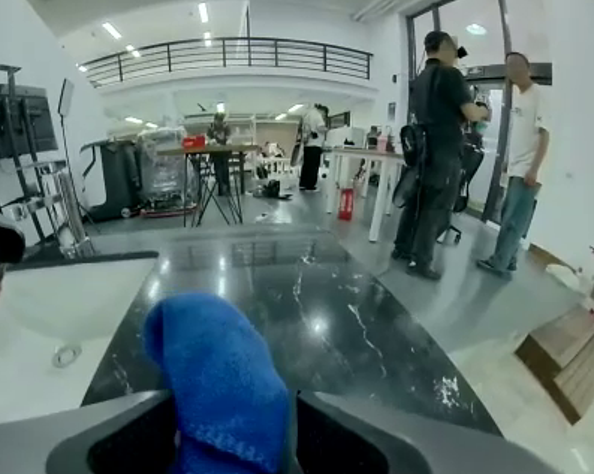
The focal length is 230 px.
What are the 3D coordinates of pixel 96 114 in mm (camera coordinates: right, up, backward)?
(-3089, 2282, -2718)

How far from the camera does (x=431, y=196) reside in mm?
1446

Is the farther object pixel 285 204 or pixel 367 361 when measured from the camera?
pixel 285 204

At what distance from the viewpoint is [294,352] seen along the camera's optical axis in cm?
17.7

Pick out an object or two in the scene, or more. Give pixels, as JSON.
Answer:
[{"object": "cloth", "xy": [219, 379]}]

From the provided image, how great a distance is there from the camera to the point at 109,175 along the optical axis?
2.249 metres

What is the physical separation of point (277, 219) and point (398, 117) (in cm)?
514.5

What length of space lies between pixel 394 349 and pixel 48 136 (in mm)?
2885

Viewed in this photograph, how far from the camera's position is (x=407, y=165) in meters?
1.558

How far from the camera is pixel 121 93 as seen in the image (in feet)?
13.857

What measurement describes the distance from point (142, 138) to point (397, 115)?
5.893 m

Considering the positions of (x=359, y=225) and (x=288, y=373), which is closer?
(x=288, y=373)

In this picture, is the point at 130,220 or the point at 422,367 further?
the point at 130,220

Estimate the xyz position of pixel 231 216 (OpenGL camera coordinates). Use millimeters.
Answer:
(-760, 263, -2624)

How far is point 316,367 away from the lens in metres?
0.165

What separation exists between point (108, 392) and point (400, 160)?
2.159 metres

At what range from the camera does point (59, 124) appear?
5.408 feet

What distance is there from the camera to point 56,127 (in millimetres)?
1588
